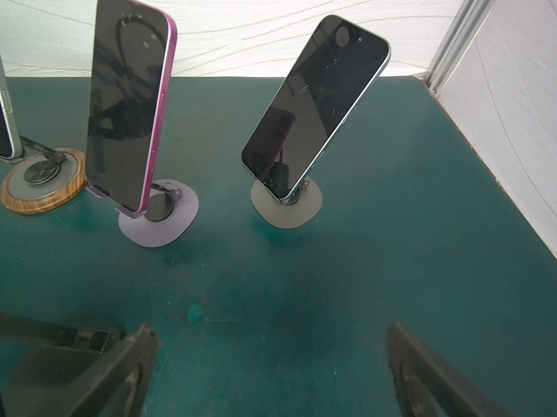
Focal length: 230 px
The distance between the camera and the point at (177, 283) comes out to 23 centimeters.
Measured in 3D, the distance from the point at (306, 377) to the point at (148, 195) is 19 centimeters.
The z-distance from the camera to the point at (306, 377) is 19 centimeters.
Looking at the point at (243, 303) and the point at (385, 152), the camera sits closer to the point at (243, 303).
